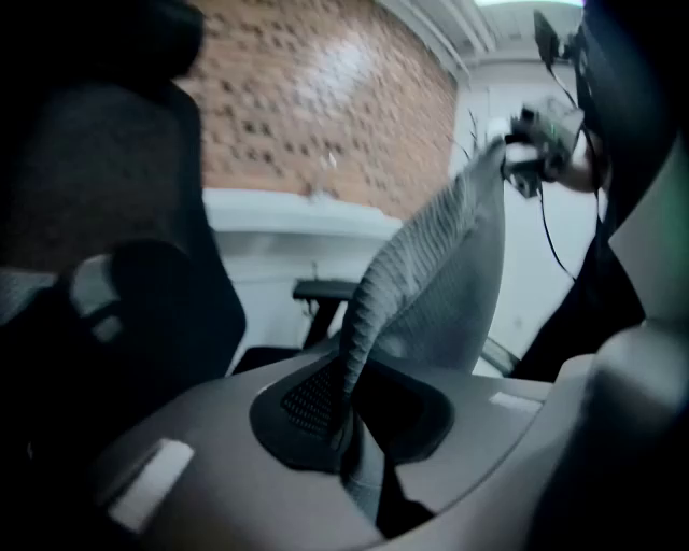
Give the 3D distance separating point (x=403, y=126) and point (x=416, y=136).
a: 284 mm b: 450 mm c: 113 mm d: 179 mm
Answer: d: 179 mm
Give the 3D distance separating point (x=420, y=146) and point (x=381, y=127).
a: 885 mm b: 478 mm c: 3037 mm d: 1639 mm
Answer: b: 478 mm
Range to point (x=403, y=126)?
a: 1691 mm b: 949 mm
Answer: b: 949 mm
